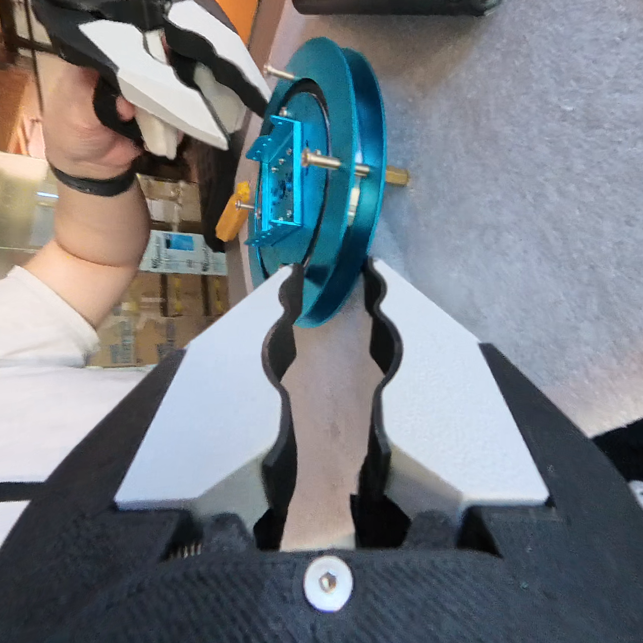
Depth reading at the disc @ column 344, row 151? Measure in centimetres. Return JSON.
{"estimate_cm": 13.0}

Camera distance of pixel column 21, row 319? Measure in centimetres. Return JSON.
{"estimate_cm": 41.5}

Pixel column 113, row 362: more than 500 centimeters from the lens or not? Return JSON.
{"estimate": false}

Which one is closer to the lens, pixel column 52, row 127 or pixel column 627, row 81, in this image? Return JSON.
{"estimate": "pixel column 627, row 81"}

